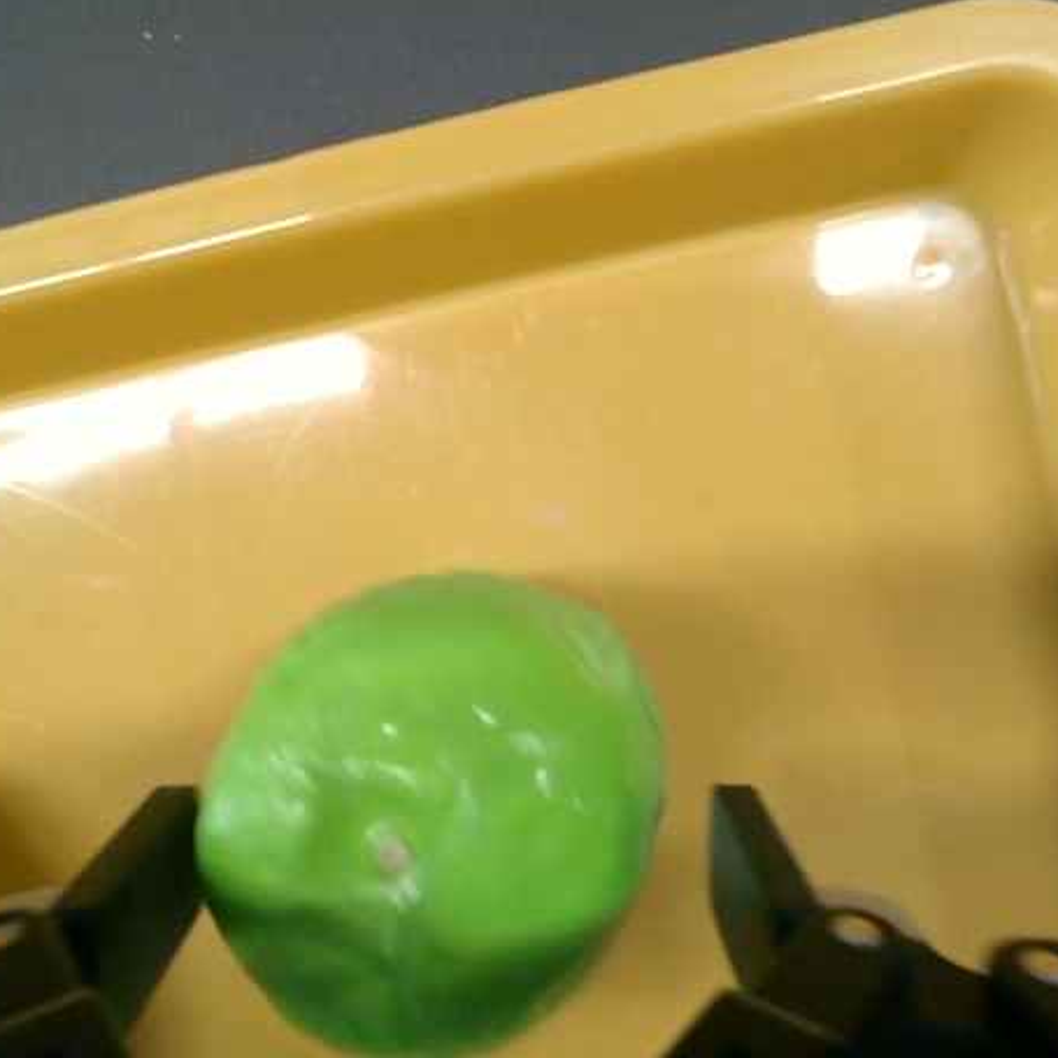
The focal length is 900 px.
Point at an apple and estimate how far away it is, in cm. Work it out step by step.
Position in the image: (435, 838)
Endpoints: (243, 704), (619, 919)
Size in pixels = √((619 − 243)² + (919 − 704)²) = 433 px
Real size ≈ 6.0 cm
Distance from the camera = focal length × real size ÷ size in pixels = 900 × 6.0 ÷ 433 = 12.5 cm
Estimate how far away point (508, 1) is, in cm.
18.7
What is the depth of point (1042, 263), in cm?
17.4
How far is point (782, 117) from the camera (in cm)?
16.2
